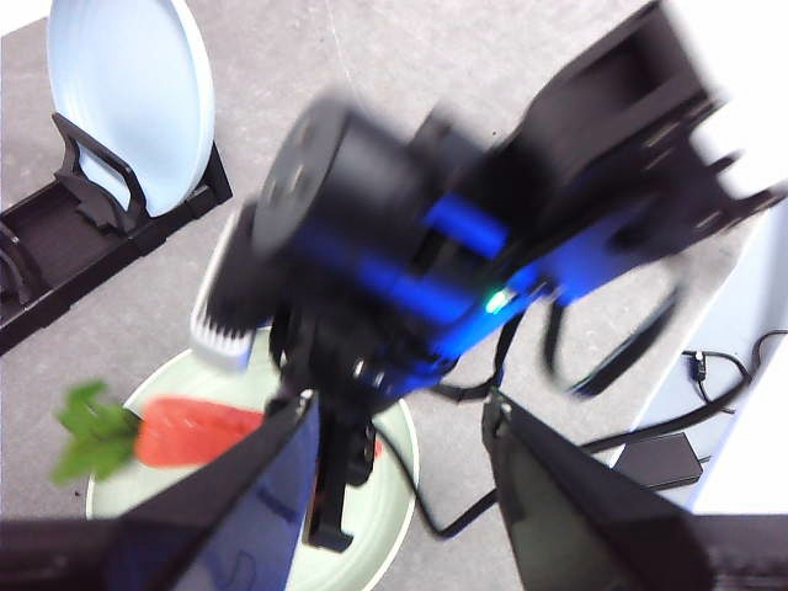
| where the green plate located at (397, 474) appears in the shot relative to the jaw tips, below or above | below |
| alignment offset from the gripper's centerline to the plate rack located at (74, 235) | left 27.8 cm / down 4.7 cm |
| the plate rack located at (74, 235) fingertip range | 44.9 cm |
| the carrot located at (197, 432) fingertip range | 27.1 cm |
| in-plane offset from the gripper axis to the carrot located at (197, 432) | left 13.2 cm / down 13.7 cm |
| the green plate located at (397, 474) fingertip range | 24.7 cm |
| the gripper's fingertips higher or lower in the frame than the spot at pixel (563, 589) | higher |
